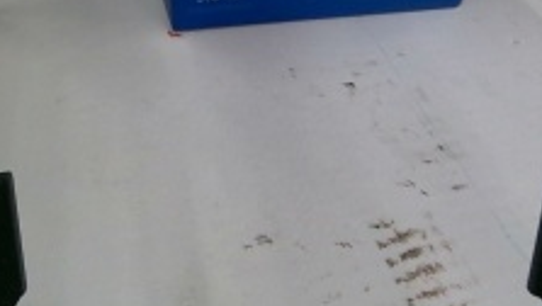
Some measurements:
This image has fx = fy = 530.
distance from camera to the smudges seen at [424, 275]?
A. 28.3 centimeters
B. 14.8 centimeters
A.
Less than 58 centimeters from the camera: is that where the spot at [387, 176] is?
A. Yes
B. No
A.
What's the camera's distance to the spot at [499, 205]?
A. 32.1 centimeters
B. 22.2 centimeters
A.
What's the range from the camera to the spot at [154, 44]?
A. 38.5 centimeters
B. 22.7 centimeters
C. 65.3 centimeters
A.
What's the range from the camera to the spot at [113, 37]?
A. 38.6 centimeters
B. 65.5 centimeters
A.
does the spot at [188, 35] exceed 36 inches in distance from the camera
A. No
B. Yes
A.
